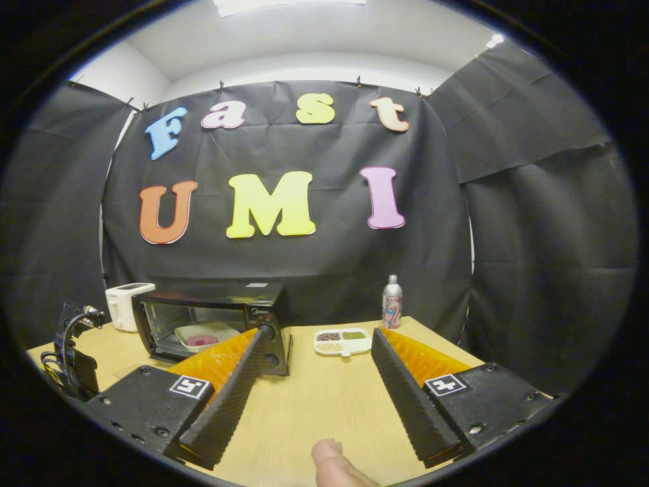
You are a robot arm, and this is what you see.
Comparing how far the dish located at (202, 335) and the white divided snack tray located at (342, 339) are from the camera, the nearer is the dish.
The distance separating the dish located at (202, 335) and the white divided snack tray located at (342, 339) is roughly 0.386m.
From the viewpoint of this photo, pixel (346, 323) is 0.771m away.
